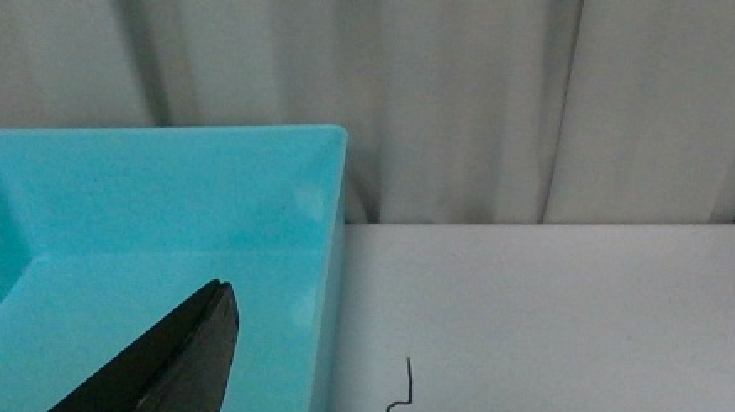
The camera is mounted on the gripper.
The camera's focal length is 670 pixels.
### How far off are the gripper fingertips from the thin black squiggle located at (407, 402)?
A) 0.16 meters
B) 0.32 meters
B

